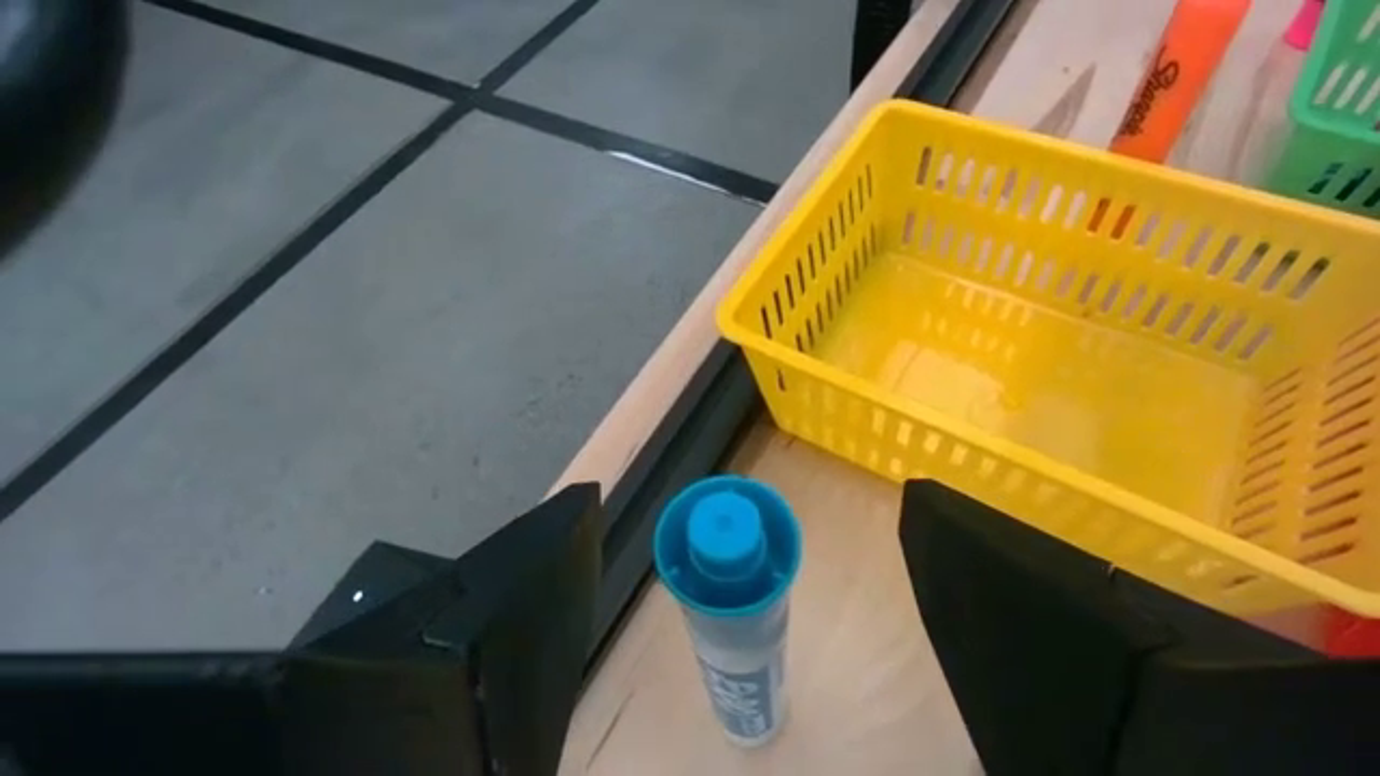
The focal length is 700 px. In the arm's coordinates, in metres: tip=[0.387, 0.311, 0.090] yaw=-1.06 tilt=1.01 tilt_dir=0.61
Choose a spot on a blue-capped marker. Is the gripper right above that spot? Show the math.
Blue-capped marker: at (725, 604)
Where the gripper would land: (791, 682)
Error right in the image ≈ -0.004 m
Error up in the image ≈ -0.020 m (as if seen from straight overhead; perspective puts the point's pixel above the landing spot)
Image right, in the arm's axes = (cos(yaw), sin(yaw)) = (cos(-1.06), sin(-1.06)) = (0.489, -0.872)
Image up, in the arm's axes = (-sin(yaw), cos(yaw)) = (0.872, 0.489)
Move = error right × image right + error up × image up = -0.004 × (0.489, -0.872) + (-0.020) × (0.872, 0.489) = (-0.019, -0.006) m
Target = tip + move = (0.387, 0.311) + (-0.019, -0.006) = (0.368, 0.305) m
Length of the move = √((-0.019)² + (-0.006)²) = 0.01992 m
Lined up (within 0.02 m)? 0.01992 < 0.02, so yes
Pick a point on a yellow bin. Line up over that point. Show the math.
Yellow bin: at (1036, 354)
Where the gripper would land: (791, 682)
Error right in the image ≈ 0.090 m
Error up in the image ≈ 0.099 m
Image right, in the arm's axes = (cos(yaw), sin(yaw)) = (cos(-1.06), sin(-1.06)) = (0.489, -0.872)
Image up, in the arm's axes = (-sin(yaw), cos(yaw)) = (0.872, 0.489)
Move = error right × image right + error up × image up = 0.090 × (0.489, -0.872) + 0.099 × (0.872, 0.489) = (0.130, -0.030) m
Target = tip + move = (0.387, 0.311) + (0.130, -0.030) = (0.517, 0.281) m
Length of the move = √(0.130² + (-0.030)²) = 0.133 m
Lined up to begin with (within 0.02 m)? 0.133 ≥ 0.02, so no
